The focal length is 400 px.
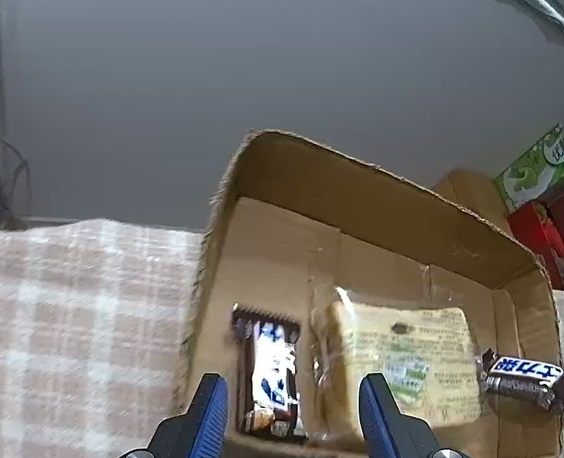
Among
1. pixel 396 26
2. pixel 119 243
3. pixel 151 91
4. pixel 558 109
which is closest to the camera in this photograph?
pixel 119 243

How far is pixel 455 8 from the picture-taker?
1.688 feet

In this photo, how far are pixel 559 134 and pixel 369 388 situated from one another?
905 mm

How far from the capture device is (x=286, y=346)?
0.205 m

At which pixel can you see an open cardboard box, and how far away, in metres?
(366,193), 0.264 metres

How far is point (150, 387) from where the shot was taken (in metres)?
0.194

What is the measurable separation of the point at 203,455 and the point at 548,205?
964mm

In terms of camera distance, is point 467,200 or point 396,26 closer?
point 396,26

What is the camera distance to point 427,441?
7.9cm

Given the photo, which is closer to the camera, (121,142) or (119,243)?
(119,243)

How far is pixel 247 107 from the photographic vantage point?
0.677 m

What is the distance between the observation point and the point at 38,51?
1.632ft

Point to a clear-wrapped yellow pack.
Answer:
(399, 349)

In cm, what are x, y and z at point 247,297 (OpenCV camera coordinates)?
(-2.1, 4.1, 23.8)

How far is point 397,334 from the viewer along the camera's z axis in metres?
0.222

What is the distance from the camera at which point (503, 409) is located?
10.17 inches

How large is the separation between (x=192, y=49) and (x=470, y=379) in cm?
56.2

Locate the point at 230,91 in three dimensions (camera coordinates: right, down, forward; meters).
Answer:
(-0.085, -0.232, 0.639)

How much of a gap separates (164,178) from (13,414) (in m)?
0.693
